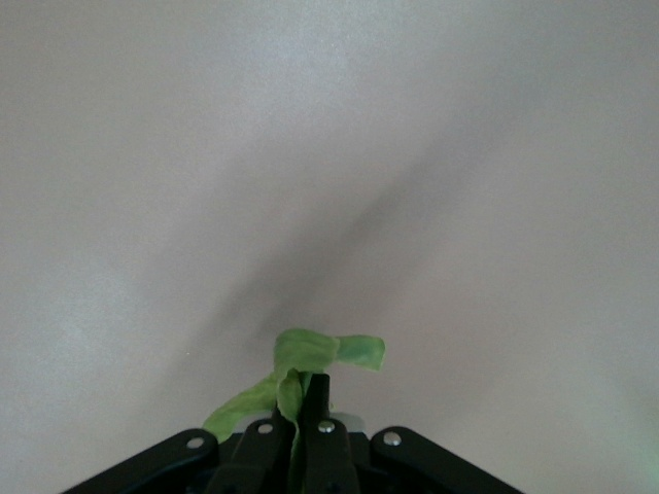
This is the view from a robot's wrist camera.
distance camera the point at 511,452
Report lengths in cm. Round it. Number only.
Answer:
35
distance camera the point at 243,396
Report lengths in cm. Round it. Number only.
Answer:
15
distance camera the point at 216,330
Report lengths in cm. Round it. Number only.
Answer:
30
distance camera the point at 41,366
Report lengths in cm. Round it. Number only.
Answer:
30
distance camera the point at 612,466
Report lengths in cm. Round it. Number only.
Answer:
36
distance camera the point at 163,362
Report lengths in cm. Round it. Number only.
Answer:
31
